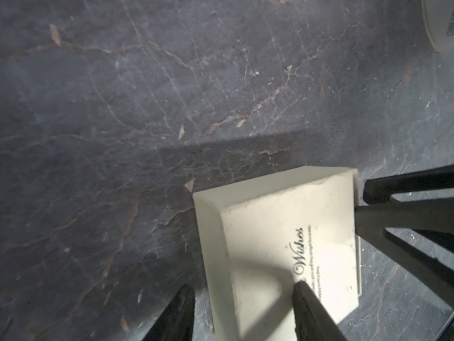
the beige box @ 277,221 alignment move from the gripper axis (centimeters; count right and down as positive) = [1.5, -3.3]
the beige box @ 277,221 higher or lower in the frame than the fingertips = higher
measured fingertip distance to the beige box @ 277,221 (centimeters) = 3.8
